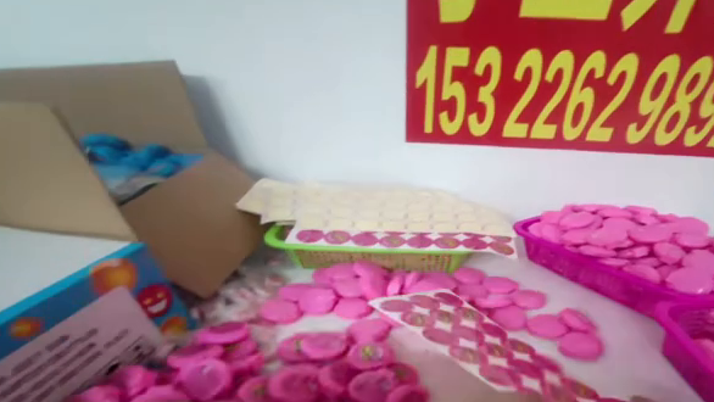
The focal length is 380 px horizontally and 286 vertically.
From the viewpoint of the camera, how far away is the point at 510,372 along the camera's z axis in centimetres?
29.9

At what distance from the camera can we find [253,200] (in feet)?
2.36

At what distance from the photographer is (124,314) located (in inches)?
16.61

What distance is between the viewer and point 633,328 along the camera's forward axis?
44.4cm

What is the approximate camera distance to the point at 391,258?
24.34 inches

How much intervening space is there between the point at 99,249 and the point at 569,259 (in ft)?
2.13

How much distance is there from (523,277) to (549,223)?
13.0 cm

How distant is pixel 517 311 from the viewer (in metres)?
0.50

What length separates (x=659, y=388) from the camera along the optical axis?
33.4 cm

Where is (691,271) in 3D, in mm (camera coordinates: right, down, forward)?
(429, 109, 417)

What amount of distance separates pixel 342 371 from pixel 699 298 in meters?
0.46

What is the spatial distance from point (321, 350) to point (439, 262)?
27.8cm

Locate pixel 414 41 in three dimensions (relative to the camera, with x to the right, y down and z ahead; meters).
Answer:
(0.097, -0.312, 0.693)

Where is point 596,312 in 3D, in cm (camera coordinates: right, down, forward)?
(35.4, 21.0, 48.9)

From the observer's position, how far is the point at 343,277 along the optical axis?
60.0cm

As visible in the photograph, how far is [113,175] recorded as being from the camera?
0.58m

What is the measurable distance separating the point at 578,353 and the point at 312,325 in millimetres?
364

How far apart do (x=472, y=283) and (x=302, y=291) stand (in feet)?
0.88
